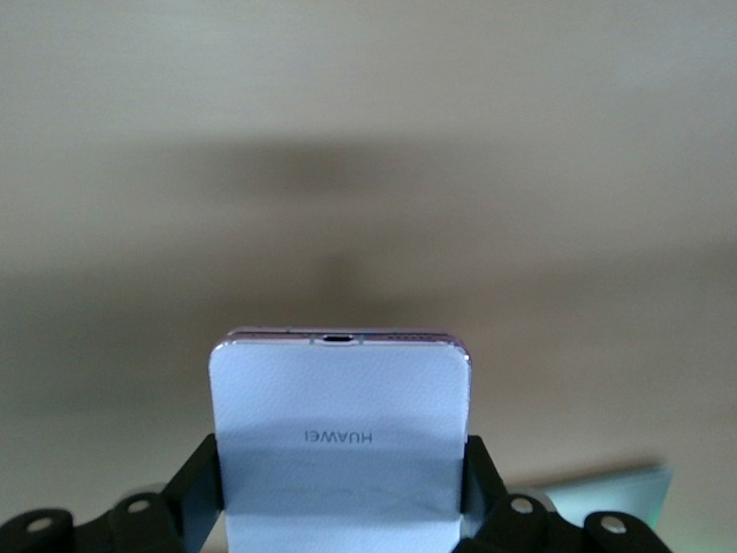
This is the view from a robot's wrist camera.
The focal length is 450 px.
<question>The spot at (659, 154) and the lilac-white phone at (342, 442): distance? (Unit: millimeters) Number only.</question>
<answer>293</answer>
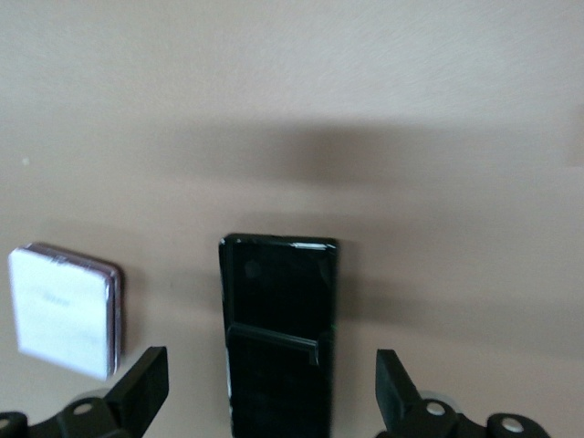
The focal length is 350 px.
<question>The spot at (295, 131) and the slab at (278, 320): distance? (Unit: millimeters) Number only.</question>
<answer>111</answer>
